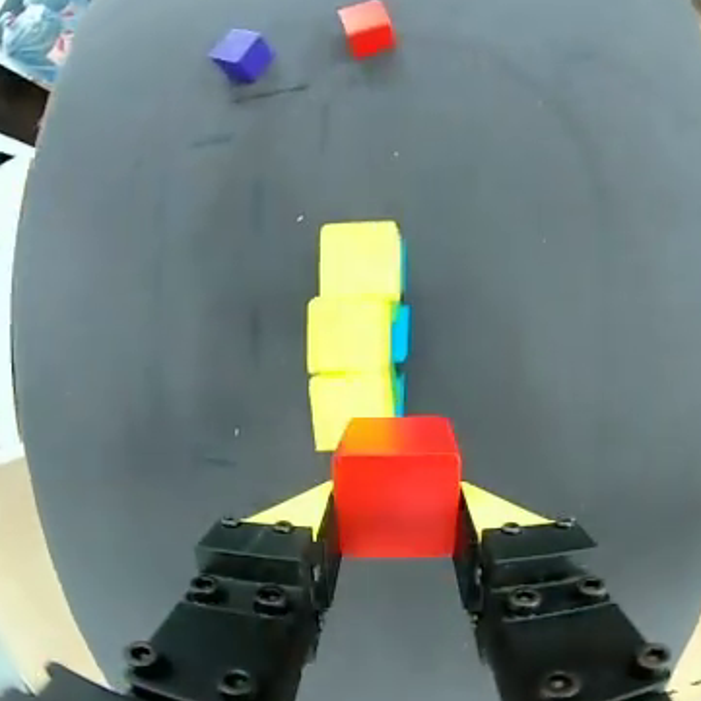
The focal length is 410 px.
Operator: If a flashlight at the small red cube at pixel 366,22 were aimed straight at the purple cube at pixel 241,53, which way across the photo would its beam point, right or left?
Robot: left
Operator: Drawing a vertical line through the purple cube at pixel 241,53, how many of the small red cube at pixel 366,22 and the purple cube at pixel 241,53 lie strictly to its left in the picture: one or none?
Robot: none
Operator: Working up from the photo's lower edge, would the yellow cube at pixel 362,251 be met later than the small red cube at pixel 366,22?
Robot: no
